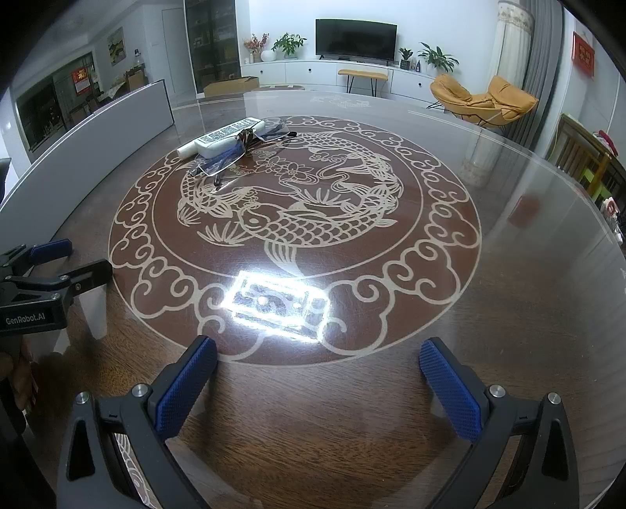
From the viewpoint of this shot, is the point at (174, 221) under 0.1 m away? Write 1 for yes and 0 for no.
0

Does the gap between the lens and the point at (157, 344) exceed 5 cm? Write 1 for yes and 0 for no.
1

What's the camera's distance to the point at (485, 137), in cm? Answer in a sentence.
Measured from the camera, the point at (485, 137) is 30.9 cm away.

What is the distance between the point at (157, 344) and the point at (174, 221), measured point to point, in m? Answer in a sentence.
Measured in 3D, the distance from the point at (157, 344) to the point at (174, 221) is 0.102 m.

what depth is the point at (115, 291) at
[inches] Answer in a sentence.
The distance from the camera to the point at (115, 291) is 5.0 in.

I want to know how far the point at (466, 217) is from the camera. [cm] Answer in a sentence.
In this image, the depth of the point at (466, 217) is roughly 17.0 cm.

